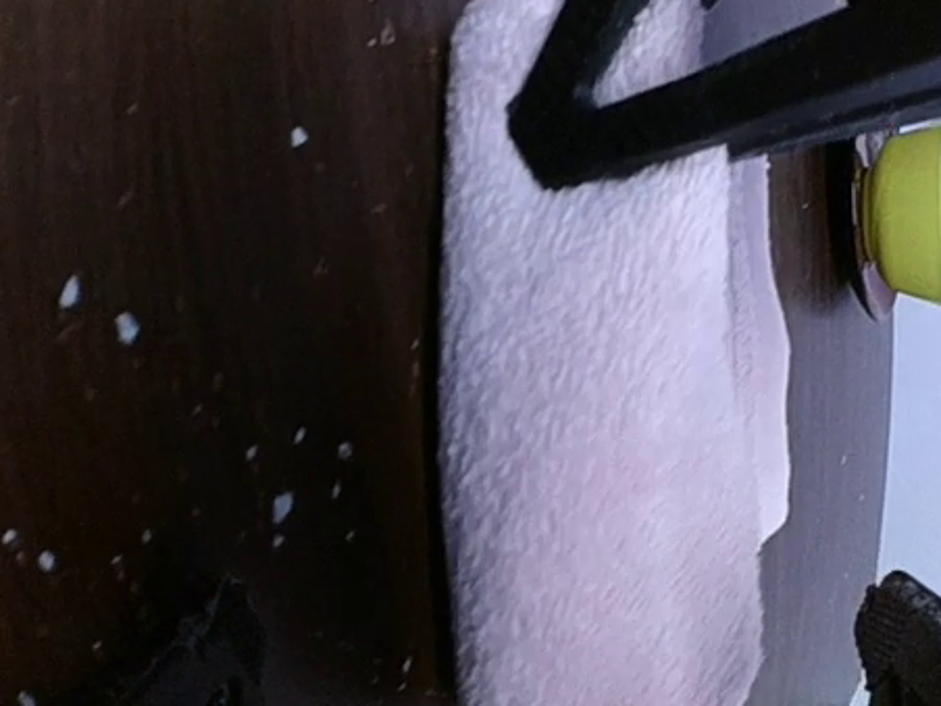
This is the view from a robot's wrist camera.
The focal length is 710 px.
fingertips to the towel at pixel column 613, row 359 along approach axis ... 2.6 cm
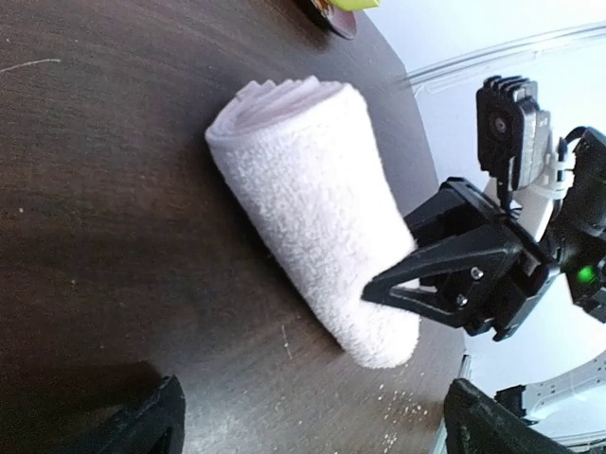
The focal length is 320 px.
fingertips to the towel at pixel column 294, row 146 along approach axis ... 4.7 cm
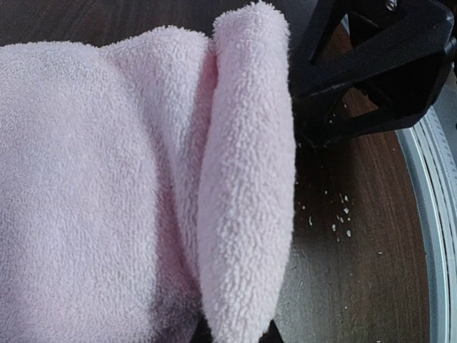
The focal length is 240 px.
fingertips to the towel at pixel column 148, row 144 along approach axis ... 2.3 cm
